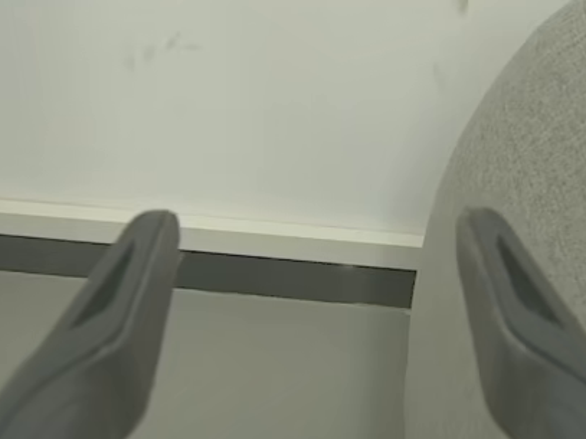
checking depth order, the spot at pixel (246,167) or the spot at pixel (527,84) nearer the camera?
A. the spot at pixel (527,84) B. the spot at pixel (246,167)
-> A
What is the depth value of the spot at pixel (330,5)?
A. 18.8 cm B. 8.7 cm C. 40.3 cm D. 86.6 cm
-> C
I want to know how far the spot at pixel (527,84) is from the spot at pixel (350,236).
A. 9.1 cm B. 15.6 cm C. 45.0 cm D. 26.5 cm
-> D
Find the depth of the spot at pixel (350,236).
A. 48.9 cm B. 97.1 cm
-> A
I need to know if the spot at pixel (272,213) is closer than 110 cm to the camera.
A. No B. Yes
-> B
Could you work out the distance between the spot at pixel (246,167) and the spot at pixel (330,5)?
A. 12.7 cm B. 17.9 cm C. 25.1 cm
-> A
